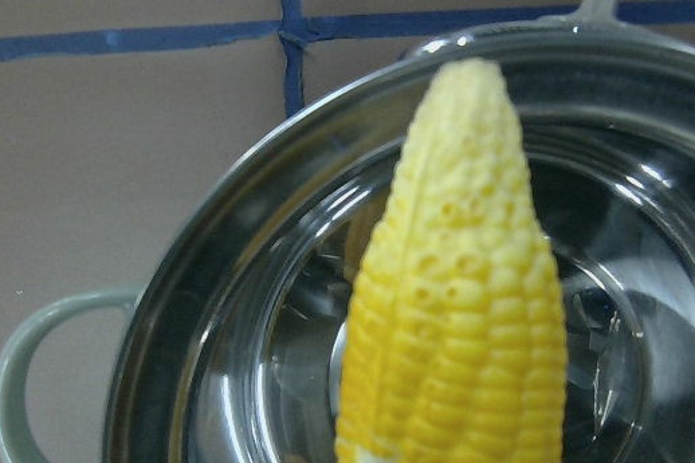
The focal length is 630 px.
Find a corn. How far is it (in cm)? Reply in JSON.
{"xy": [450, 428], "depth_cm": 10.8}
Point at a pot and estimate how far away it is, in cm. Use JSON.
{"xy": [688, 216], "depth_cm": 22.0}
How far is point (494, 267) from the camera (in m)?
0.104
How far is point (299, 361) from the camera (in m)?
0.237
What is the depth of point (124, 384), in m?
0.167
